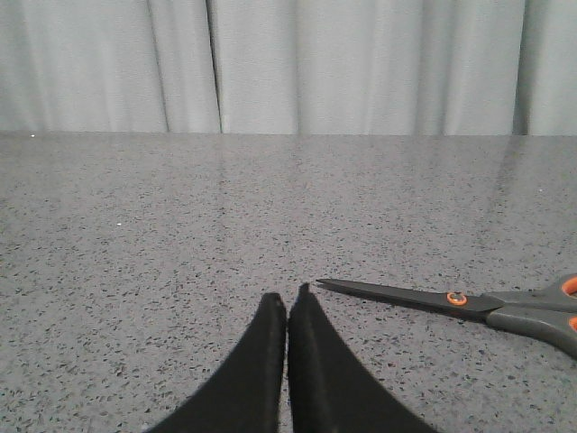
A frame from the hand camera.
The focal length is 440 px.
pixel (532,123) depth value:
61.4 cm
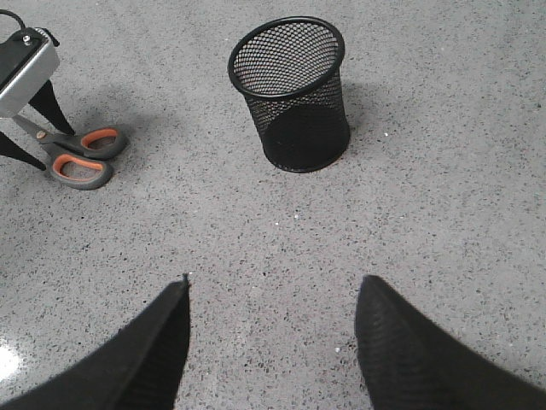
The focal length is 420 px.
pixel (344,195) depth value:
34.7 cm
